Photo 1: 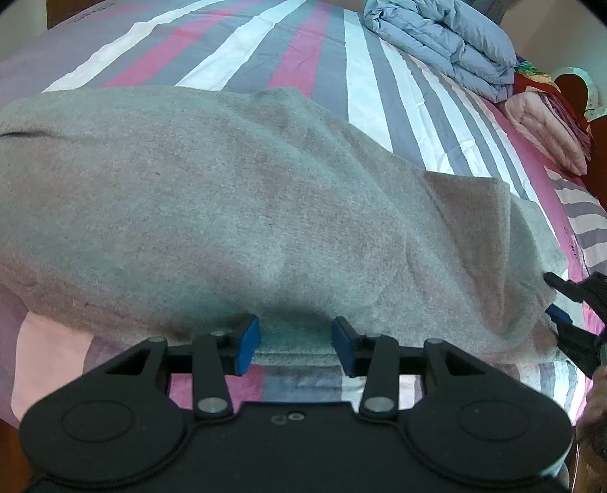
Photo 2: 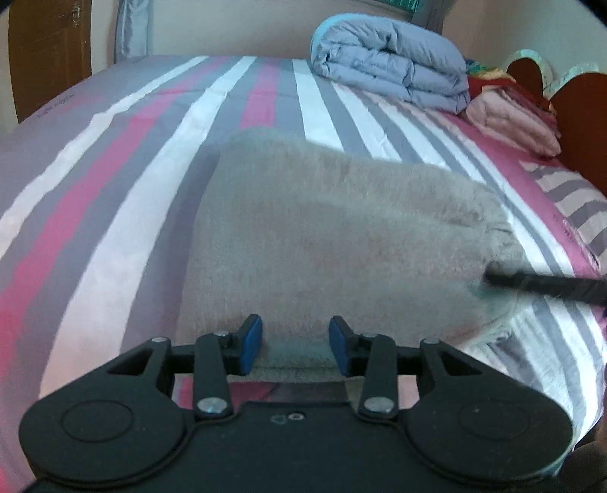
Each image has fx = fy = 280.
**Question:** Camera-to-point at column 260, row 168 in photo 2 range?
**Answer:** The camera is 24.8 centimetres from the point at column 260, row 168 in photo 2.

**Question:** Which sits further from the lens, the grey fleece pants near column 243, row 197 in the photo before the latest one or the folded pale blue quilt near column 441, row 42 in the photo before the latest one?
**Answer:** The folded pale blue quilt is further away.

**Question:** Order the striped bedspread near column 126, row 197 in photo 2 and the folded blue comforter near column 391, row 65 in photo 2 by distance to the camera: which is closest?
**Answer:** The striped bedspread is closer.

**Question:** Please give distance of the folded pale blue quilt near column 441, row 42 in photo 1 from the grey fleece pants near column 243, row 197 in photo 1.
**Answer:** Just about 90.3 centimetres.

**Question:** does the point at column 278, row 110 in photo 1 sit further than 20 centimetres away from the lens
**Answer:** yes

